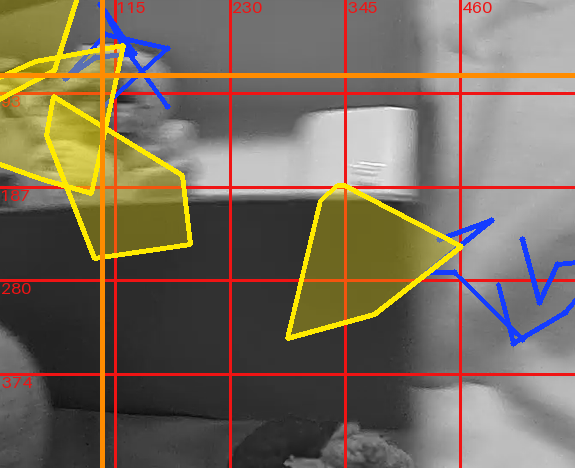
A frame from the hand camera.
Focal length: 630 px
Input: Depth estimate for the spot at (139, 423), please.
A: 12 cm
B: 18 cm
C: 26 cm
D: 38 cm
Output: C
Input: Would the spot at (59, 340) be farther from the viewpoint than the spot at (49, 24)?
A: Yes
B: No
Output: B
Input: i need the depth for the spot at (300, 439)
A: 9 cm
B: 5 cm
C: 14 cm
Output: C
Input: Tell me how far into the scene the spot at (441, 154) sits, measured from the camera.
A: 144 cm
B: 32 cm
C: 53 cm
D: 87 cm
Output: B
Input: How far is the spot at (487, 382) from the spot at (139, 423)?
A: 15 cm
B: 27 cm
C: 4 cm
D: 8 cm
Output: A
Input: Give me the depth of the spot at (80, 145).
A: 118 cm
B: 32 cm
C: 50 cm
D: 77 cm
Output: B
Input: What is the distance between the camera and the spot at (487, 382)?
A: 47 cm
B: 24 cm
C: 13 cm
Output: B
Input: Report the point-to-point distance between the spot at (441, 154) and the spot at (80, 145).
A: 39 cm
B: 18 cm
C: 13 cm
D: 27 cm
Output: B
